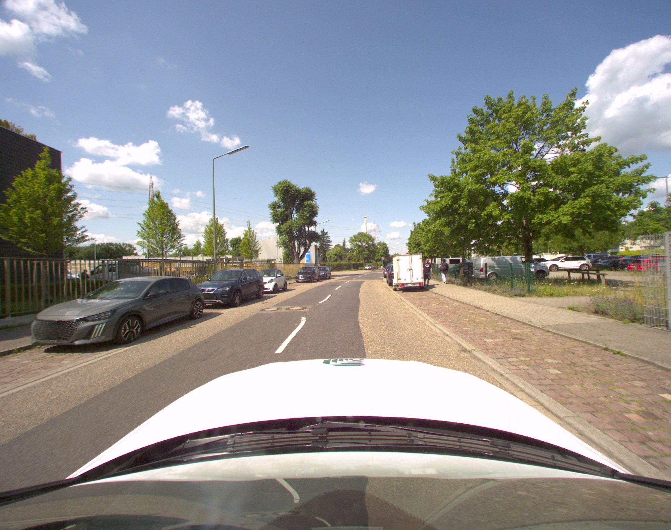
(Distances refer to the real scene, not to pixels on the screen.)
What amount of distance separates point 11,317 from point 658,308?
16.8 meters

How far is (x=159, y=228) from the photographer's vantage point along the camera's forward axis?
13.5 m

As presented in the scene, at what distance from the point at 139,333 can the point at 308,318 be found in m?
4.12

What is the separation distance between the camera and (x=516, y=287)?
12.1 metres

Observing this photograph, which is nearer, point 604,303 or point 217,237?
point 604,303

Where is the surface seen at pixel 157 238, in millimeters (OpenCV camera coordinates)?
(-9775, -1307, 13413)

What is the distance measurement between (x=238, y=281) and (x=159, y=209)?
684 centimetres

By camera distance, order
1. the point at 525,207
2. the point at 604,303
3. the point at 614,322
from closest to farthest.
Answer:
the point at 614,322, the point at 604,303, the point at 525,207

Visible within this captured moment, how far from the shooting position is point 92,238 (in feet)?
32.3

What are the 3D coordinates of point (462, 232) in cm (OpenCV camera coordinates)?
(696, -175, 1431)

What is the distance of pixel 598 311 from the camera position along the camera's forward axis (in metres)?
6.44

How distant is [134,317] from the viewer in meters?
5.84

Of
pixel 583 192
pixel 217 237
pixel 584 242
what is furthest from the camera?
pixel 584 242

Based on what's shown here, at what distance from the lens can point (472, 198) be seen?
12351 millimetres

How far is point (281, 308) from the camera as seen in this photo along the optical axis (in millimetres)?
9487

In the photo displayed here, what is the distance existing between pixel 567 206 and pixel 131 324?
14.8 m

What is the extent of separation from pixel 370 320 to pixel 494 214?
8.43 metres

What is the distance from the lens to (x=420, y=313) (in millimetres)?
8068

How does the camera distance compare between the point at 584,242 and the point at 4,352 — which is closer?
the point at 4,352

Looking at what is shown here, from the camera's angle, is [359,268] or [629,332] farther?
[359,268]

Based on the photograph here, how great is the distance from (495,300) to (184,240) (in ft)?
52.4

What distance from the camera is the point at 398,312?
8225mm

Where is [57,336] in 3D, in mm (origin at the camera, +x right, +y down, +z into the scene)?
(-5641, 1427, 5007)
